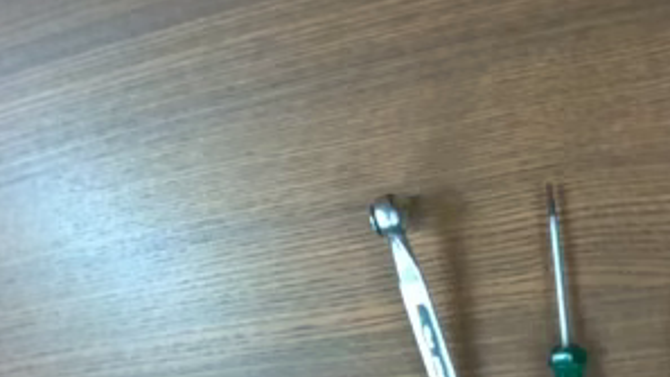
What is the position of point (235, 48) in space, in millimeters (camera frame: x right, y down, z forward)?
(-43, -63, 341)

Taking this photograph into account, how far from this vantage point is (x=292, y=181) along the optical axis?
0.328 m

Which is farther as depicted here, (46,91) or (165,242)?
(46,91)

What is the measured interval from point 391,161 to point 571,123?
0.252ft

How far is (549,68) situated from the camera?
293 millimetres

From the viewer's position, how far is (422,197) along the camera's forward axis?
1.011 ft

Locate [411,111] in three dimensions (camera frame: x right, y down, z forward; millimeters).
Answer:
(34, -32, 312)

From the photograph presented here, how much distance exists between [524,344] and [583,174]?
7.3 cm

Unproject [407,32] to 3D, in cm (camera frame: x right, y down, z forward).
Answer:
(3.2, -6.6, 31.4)

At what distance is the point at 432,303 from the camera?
304 mm

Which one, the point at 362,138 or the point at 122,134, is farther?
the point at 122,134

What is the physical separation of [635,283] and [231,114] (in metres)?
0.190

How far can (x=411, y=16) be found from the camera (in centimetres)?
31.4

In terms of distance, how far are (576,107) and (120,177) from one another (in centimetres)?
21.1

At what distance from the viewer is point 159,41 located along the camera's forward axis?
0.354 meters

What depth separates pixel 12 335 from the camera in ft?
1.225

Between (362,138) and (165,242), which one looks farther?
(165,242)

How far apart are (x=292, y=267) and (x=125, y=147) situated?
10.1cm

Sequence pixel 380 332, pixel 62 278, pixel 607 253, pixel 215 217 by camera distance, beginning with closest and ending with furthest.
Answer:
pixel 607 253 → pixel 380 332 → pixel 215 217 → pixel 62 278

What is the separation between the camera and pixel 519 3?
0.299 metres

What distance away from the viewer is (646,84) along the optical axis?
0.280 metres

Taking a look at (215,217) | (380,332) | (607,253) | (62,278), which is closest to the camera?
(607,253)

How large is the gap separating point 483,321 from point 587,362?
0.045 meters
